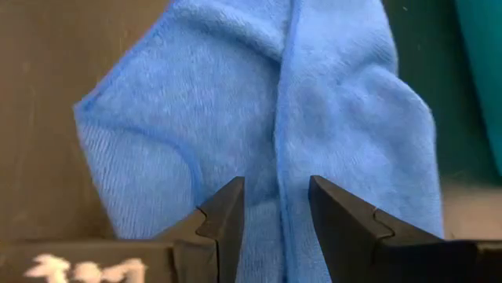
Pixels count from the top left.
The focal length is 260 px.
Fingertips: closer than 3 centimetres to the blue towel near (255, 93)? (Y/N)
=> N
